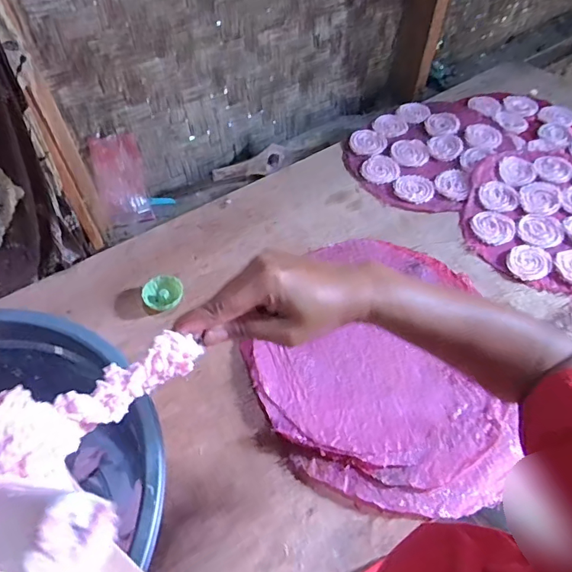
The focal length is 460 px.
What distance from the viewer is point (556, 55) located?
1353 millimetres

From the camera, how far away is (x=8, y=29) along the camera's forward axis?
0.563 metres

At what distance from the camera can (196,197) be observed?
1.026m

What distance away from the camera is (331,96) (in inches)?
43.93

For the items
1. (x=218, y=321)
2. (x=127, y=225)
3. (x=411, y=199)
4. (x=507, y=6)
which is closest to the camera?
(x=218, y=321)

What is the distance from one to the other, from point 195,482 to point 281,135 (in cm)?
81.3

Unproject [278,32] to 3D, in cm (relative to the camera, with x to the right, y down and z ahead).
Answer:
(-1.6, -52.0, 92.1)

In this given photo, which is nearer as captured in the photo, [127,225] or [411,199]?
[411,199]

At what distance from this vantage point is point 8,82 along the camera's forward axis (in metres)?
0.586

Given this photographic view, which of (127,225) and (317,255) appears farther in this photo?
(127,225)

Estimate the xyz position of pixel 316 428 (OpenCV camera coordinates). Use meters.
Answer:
(0.041, 0.186, 0.601)

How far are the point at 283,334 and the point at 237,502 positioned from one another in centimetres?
33.7

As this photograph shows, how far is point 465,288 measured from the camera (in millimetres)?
746

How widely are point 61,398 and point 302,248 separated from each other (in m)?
0.601

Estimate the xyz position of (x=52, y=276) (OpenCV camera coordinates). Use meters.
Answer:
(-0.388, -0.016, 0.781)

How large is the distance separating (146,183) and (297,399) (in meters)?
0.603

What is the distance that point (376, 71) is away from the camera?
1.145 m

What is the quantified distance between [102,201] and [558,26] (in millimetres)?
1416

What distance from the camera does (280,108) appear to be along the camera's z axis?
105.5 cm

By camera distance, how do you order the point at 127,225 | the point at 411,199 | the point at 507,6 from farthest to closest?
the point at 507,6, the point at 127,225, the point at 411,199

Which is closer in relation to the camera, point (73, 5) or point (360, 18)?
point (73, 5)

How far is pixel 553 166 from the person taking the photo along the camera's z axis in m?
0.859

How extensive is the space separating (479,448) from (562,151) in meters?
0.652
